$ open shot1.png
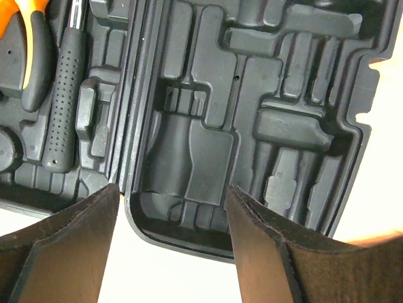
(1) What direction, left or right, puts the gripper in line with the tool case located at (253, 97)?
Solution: Right.
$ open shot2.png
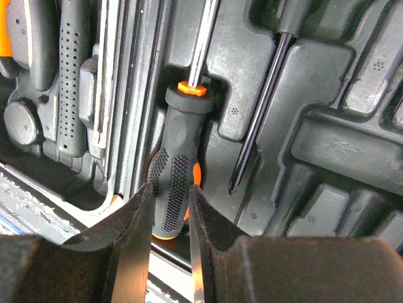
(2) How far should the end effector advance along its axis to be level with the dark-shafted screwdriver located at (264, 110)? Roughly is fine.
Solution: Roughly 13 mm.
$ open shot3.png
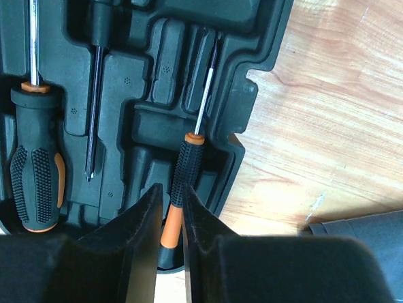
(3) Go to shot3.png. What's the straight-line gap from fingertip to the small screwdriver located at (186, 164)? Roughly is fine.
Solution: Roughly 17 mm.
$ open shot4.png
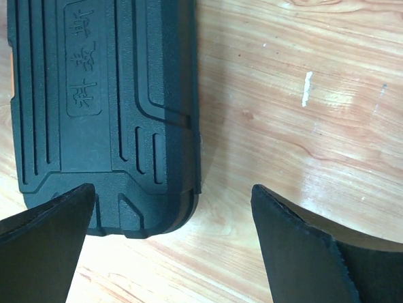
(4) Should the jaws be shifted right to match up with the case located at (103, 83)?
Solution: No.
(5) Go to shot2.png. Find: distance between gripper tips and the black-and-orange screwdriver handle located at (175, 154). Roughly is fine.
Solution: Roughly 22 mm.
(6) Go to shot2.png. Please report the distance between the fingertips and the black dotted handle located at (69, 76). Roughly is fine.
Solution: Roughly 94 mm.
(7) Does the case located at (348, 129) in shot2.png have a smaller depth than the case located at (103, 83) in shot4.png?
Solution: Yes.
